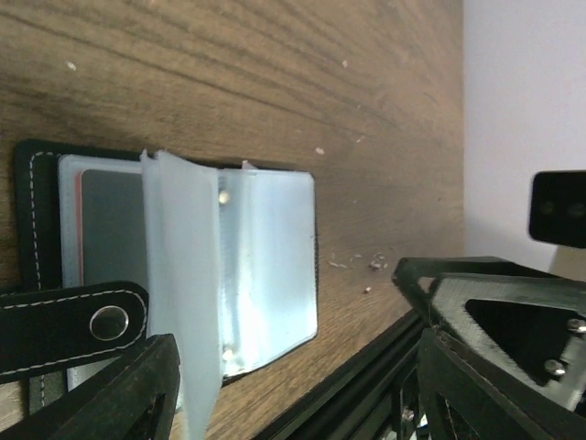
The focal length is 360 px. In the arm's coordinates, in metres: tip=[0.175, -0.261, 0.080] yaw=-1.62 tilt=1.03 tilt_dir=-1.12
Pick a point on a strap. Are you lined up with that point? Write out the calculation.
Strap: pixel (59, 329)
Spot straight below the gripper: (170, 322)
Gap right in the picture ≈ -0.037 m
Gap up in the picture ≈ 0.007 m
Picture right, in the arm's axes = (cos(yaw), sin(yaw)) = (cos(-1.62), sin(-1.62)) = (-0.049, -0.999)
Picture up, in the arm's axes = (-sin(yaw), cos(yaw)) = (0.999, -0.049)
Move = gap right × picture right + gap up × picture up = -0.037 × (-0.049, -0.999) + 0.007 × (0.999, -0.049) = (0.009, 0.037) m
New position = tip + move = (0.175, -0.261) + (0.009, 0.037) = (0.184, -0.224) m
Length of the move = √(0.009² + 0.037²) = 0.038 m
Lined up (within 0.02 m)? 0.038 ≥ 0.02, so no
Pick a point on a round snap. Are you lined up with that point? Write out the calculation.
Round snap: pixel (108, 323)
Spot straight below the gripper: (170, 322)
Gap right in the picture ≈ -0.027 m
Gap up in the picture ≈ 0.008 m
Picture right, in the arm's axes = (cos(yaw), sin(yaw)) = (cos(-1.62), sin(-1.62)) = (-0.049, -0.999)
Picture up, in the arm's axes = (-sin(yaw), cos(yaw)) = (0.999, -0.049)
Move = gap right × picture right + gap up × picture up = -0.027 × (-0.049, -0.999) + 0.008 × (0.999, -0.049) = (0.009, 0.027) m
New position = tip + move = (0.175, -0.261) + (0.009, 0.027) = (0.184, -0.234) m
Length of the move = √(0.009² + 0.027²) = 0.028 m
Lined up (within 0.02 m)? 0.028 ≥ 0.02, so no
